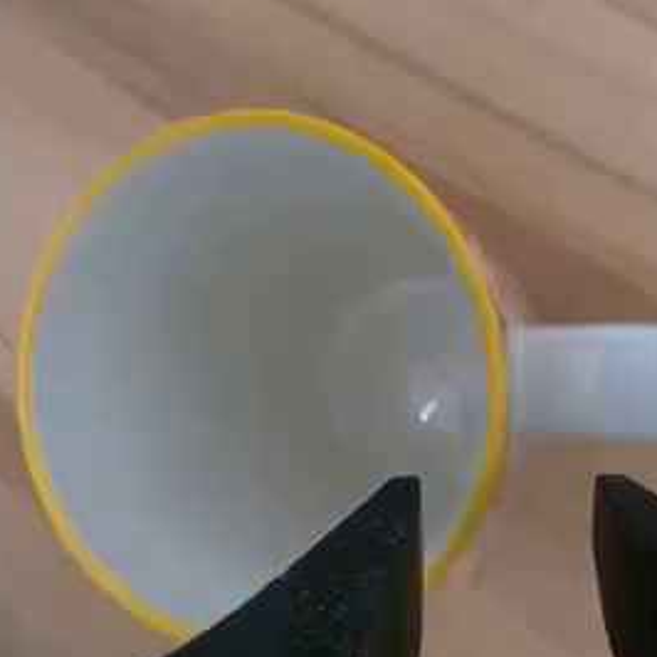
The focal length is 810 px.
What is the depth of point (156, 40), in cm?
25.9
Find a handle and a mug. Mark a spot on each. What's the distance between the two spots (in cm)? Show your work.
Handle: pixel (608, 379), depth ≈ 12.8 cm
Mug: pixel (230, 342), depth ≈ 18.0 cm
Offset across the image ≈ 7.4 cm
Depth offset = 18.0 − 12.8 = 5.2 cm
Straight-line distance = √(offset across the image² + depth offset²) = √(7.4² + 5.2²) = 9.0 cm
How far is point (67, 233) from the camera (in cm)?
13.9
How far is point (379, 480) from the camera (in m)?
0.23
